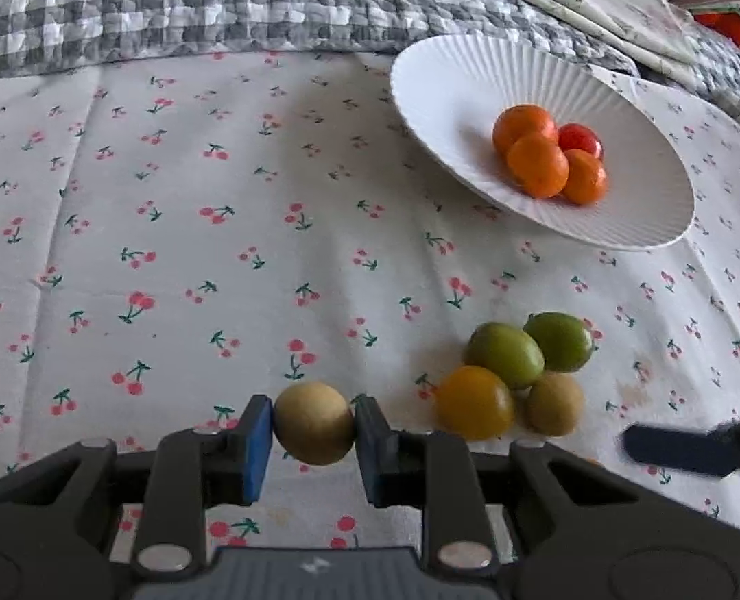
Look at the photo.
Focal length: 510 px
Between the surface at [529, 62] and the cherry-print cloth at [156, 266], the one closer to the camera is the cherry-print cloth at [156, 266].
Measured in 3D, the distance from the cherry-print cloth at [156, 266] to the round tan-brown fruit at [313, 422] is 135 millimetres.
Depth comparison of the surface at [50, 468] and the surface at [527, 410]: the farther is the surface at [527, 410].
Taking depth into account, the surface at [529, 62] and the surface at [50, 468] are 394 millimetres apart.
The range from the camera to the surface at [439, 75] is 317 millimetres.
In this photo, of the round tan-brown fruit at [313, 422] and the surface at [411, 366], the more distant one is the surface at [411, 366].
